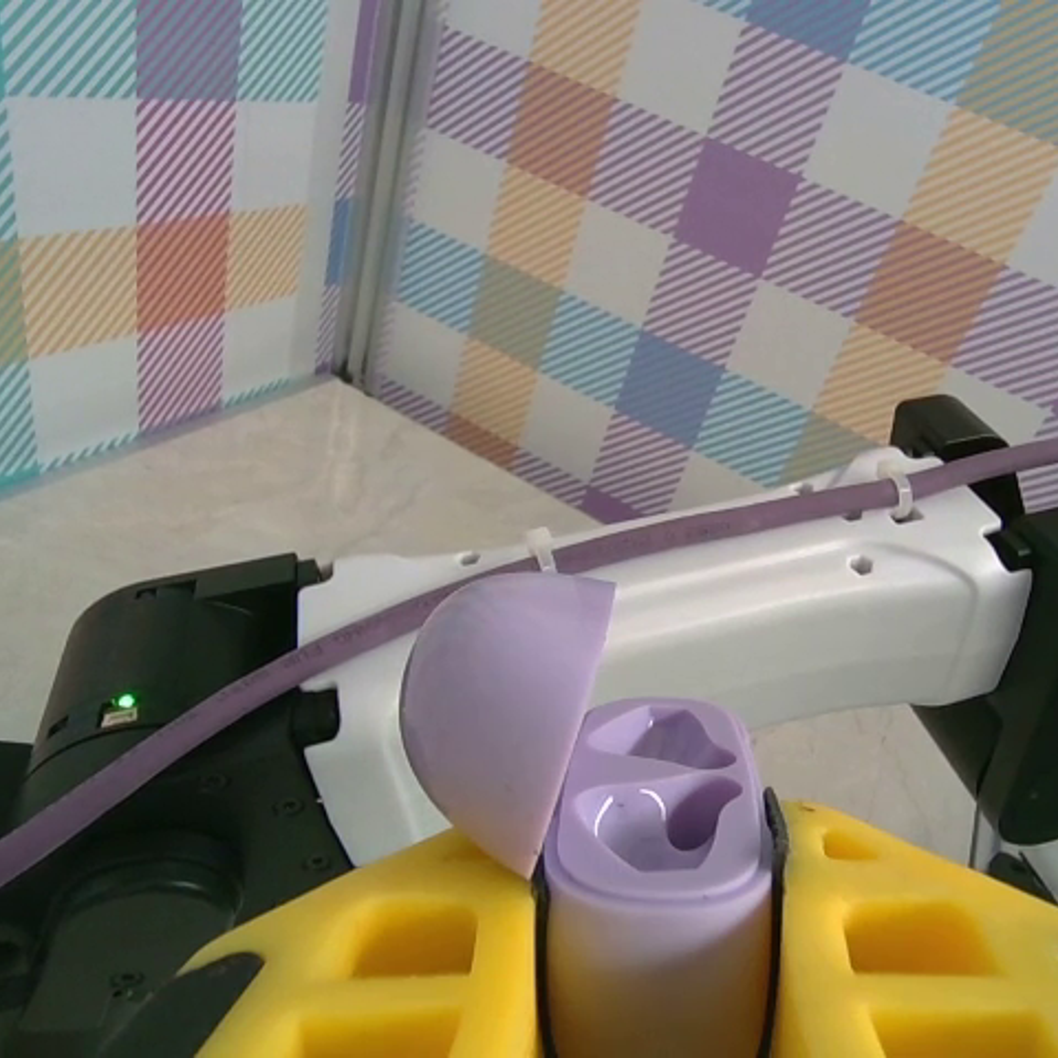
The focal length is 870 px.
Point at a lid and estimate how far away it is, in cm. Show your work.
Position in the image: (505, 655)
Endpoints: (453, 823), (532, 573)
Span in pixels = sqrt((532 - 453)^2 + (823 - 573)^2) = 262 px
Real span ≈ 2.3 cm
Distance = focal length * real span / span in pixels = 870 * 2.3 / 262 = 7.6 cm
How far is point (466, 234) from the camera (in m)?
0.846
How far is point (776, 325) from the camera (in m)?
0.761
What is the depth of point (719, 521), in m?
0.224
